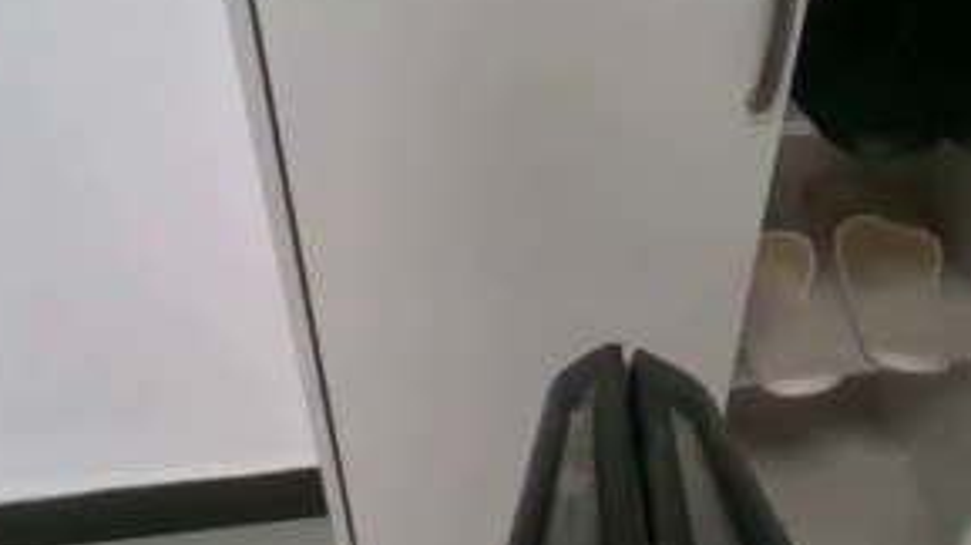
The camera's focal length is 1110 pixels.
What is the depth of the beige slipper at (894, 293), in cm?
100.4
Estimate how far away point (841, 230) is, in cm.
96.3
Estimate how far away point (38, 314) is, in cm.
102.1
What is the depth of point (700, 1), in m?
0.552
